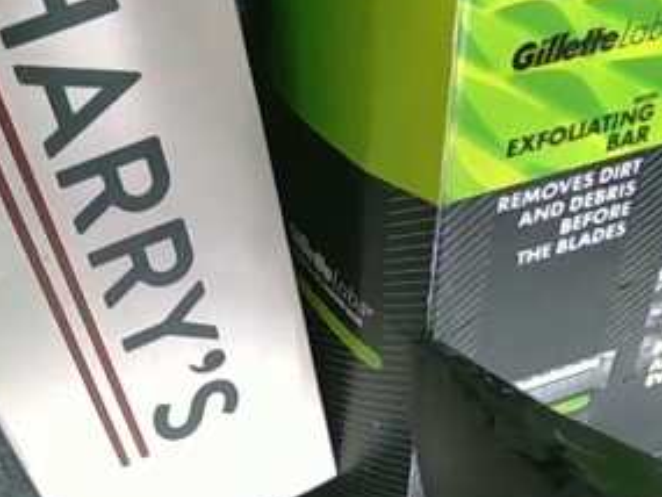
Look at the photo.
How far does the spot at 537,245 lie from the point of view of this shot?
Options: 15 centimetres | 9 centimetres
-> 15 centimetres
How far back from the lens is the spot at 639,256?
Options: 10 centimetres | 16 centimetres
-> 16 centimetres
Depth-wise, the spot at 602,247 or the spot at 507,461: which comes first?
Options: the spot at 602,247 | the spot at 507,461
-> the spot at 507,461
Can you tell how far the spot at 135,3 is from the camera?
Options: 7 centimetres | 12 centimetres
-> 12 centimetres
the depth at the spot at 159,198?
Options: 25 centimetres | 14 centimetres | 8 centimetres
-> 14 centimetres
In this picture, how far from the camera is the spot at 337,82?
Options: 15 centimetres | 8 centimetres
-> 15 centimetres
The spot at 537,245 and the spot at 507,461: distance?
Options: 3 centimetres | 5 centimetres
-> 5 centimetres
